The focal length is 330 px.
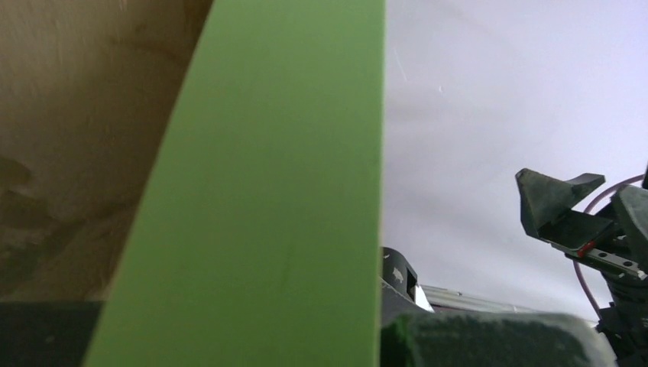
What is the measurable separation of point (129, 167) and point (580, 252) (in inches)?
14.55

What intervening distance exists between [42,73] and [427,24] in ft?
1.83

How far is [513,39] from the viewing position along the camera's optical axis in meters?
0.52

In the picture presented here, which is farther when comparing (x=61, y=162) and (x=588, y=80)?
(x=588, y=80)

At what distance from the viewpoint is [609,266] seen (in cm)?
29.3

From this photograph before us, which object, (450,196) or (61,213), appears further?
(450,196)

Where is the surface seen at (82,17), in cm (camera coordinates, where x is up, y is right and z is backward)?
(4.7, -6.8, -9.0)

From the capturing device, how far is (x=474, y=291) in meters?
0.76

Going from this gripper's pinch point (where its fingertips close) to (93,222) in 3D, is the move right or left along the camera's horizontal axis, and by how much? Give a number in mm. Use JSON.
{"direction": "left", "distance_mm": 71}

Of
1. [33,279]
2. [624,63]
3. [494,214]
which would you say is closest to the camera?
[33,279]

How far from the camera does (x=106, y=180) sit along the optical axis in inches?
4.38

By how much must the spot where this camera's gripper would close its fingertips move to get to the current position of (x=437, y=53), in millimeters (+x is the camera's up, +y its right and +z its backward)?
(248, 190, -400)

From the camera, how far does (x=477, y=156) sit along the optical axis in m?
0.61

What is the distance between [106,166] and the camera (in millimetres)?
110

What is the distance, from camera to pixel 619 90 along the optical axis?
20.41 inches

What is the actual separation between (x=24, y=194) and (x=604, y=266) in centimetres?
40.0

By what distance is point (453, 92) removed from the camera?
57.0cm

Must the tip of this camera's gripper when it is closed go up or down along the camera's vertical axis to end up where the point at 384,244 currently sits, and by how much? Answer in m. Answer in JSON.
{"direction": "down", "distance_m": 0.107}

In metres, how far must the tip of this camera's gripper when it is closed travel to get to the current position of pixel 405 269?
0.30

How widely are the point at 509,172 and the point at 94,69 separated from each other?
657 mm

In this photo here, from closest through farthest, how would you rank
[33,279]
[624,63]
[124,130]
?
[33,279] < [124,130] < [624,63]

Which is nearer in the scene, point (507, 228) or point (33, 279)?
point (33, 279)

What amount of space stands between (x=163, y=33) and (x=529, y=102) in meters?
0.59

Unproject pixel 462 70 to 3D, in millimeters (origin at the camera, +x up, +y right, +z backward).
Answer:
(195, 226, -552)

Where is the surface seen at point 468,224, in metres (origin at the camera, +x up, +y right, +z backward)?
(-0.079, 0.290, -0.679)

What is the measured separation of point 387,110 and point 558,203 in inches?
13.53

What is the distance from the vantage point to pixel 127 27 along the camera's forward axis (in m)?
0.11
